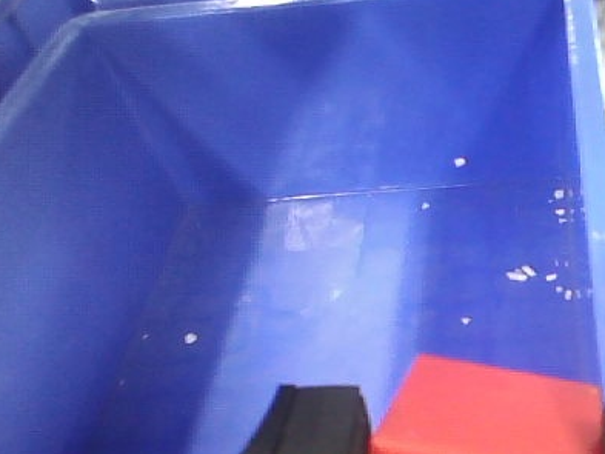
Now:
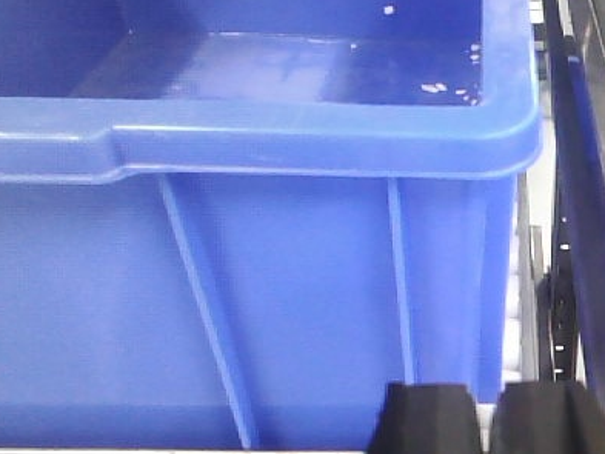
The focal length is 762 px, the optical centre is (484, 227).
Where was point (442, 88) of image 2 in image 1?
[530, 273]
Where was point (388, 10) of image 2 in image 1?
[460, 162]
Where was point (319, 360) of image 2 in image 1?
out of view
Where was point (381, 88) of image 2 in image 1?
[464, 277]
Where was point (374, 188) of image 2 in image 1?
out of view
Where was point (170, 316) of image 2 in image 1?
out of view
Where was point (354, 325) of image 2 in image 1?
out of view
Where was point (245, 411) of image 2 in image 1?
out of view
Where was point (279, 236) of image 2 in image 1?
out of view
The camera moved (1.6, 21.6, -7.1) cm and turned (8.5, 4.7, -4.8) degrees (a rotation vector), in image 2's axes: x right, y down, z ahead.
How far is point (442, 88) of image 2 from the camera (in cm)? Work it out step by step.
In image 1: (530, 273)
Lens distortion: small
Corrected for the turn = (530, 273) rotated by (-8.5, -4.7, 4.8) degrees = (459, 389)
Disparity in y = 389 - 88 = 301 px
Pixels from centre = 389 - 227 = 162 px
Depth = (focal length · move down - pixels from centre · move ahead) / disparity = (762 · 21.6 - 162 · (-7.1)) / 301 = (16459.2 - (-1150.2)) / 301 = 17609.4 / 301 = 58.5 cm
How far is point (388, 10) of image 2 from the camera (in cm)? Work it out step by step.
In image 1: (460, 162)
Lens distortion: small
Corrected for the turn = (460, 162) rotated by (-8.5, -4.7, 4.8) degrees = (398, 271)
Disparity in y = 271 - 10 = 261 px
Pixels from centre = 271 - 227 = 44 px
Depth = (focal length · move down - pixels from centre · move ahead) / disparity = (762 · 21.6 - 44 · (-7.1)) / 261 = (16459.2 - (-312.4)) / 261 = 16771.6 / 261 = 64.3 cm
